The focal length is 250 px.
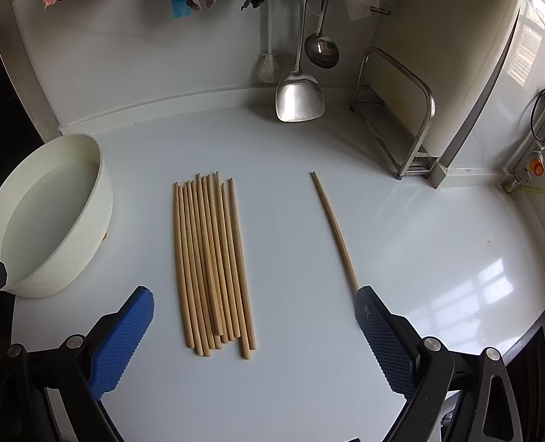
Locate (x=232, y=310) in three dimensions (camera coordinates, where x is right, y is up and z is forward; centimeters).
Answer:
(-4.2, -9.8, 25.6)

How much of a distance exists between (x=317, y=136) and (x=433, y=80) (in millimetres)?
233

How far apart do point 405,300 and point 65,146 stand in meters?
0.59

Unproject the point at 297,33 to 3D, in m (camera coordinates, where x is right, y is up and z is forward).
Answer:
(0.054, 0.351, 0.371)

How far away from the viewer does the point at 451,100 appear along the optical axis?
25.2cm

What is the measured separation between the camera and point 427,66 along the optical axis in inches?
10.57

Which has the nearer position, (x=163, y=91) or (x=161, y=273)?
(x=161, y=273)

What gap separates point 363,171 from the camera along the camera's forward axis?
39.2 cm

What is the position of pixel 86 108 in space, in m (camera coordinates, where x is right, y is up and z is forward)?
(-0.390, 0.246, 0.382)

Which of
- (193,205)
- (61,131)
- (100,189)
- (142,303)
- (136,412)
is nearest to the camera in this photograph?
(142,303)

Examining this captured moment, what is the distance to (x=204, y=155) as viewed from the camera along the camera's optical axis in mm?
390

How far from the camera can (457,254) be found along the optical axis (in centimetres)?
31.4

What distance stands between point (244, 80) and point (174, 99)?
0.481 feet

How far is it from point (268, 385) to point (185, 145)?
1.255 ft

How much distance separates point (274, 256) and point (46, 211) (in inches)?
14.81

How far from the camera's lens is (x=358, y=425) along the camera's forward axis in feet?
0.63

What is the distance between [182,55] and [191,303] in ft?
1.38

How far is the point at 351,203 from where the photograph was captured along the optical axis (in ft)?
1.16

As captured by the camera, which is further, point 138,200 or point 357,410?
point 138,200

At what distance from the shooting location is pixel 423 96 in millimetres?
296

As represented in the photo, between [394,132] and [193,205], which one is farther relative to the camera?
[394,132]

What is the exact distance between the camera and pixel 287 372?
22.7cm

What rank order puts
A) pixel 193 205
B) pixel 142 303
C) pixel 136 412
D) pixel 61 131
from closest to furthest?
pixel 142 303, pixel 136 412, pixel 193 205, pixel 61 131
